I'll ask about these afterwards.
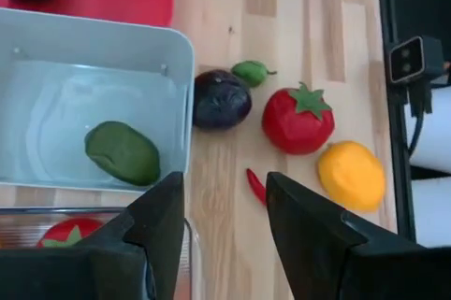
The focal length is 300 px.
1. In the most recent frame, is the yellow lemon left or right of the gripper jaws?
right
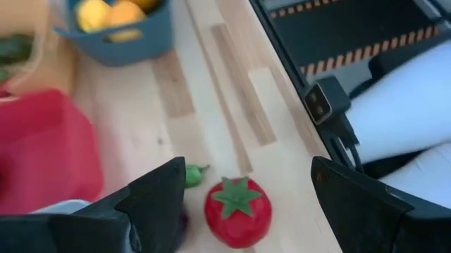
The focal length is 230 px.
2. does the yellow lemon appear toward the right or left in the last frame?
left
